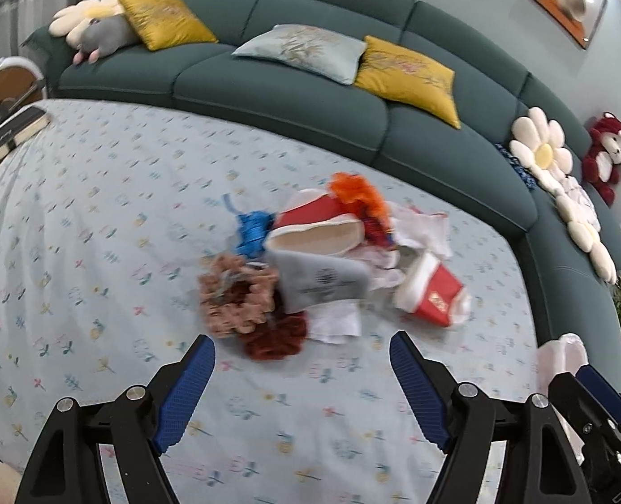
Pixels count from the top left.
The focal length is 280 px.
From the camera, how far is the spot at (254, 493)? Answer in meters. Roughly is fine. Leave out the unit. 0.15
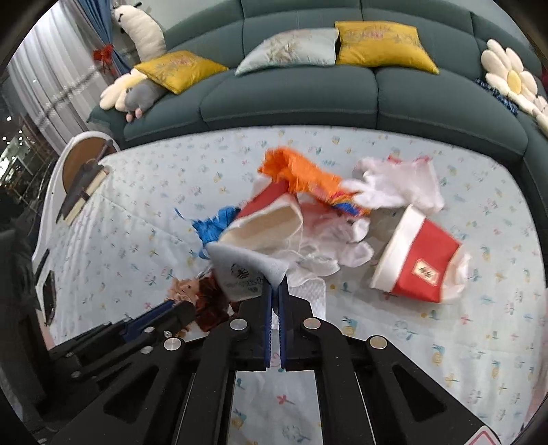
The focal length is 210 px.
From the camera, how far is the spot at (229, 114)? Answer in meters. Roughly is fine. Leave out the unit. 0.72
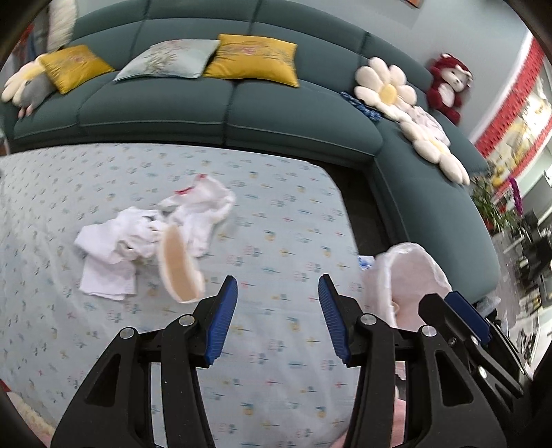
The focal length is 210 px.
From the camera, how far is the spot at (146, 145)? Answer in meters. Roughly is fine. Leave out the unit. 0.37
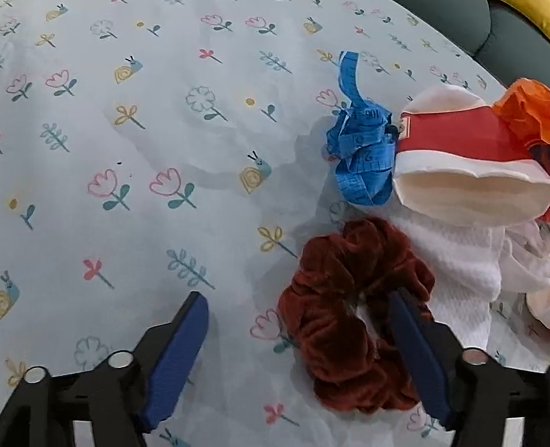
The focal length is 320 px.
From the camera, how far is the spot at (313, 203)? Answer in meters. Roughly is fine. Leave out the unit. 0.16
